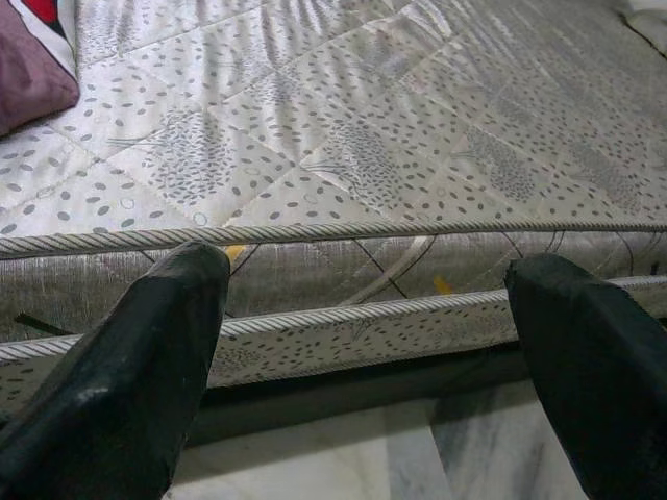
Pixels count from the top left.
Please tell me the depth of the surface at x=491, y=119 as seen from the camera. The camera is 50.1 centimetres from the surface at x=491, y=119.
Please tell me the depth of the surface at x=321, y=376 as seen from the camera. The camera is 46.9 centimetres from the surface at x=321, y=376.
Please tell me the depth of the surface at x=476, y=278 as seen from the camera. The camera is 39.5 centimetres from the surface at x=476, y=278.
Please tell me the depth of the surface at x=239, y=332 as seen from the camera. The camera is 32.4 centimetres from the surface at x=239, y=332.
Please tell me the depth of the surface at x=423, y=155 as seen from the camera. The camera is 42.0 centimetres from the surface at x=423, y=155.
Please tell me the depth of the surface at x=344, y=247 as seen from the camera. The camera is 32.8 centimetres from the surface at x=344, y=247.
